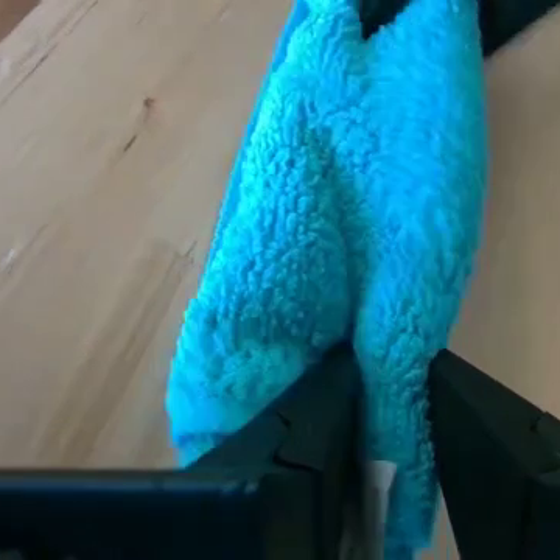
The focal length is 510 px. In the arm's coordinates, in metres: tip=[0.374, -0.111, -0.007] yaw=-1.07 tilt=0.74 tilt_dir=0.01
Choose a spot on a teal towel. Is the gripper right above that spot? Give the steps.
Teal towel: pixel (341, 255)
Spot straight below the gripper: (379, 376)
Error right in the image ≈ -0.018 m
Error up in the image ≈ 0.021 m
Image right, in the arm's axes = (cos(yaw), sin(yaw)) = (cos(-1.07), sin(-1.07)) = (0.480, -0.877)
Image up, in the arm's axes = (-sin(yaw), cos(yaw)) = (0.877, 0.480)
Move = error right × image right + error up × image up = -0.018 × (0.480, -0.877) + 0.021 × (0.877, 0.480) = (0.010, 0.026) m
Goal = tip + move = (0.374, -0.111) + (0.010, 0.026) = (0.384, -0.085) m
Length of the move = √(0.010² + 0.026²) = 0.028 m
Lined up (within 0.02 m)? 0.028 ≥ 0.02, so no
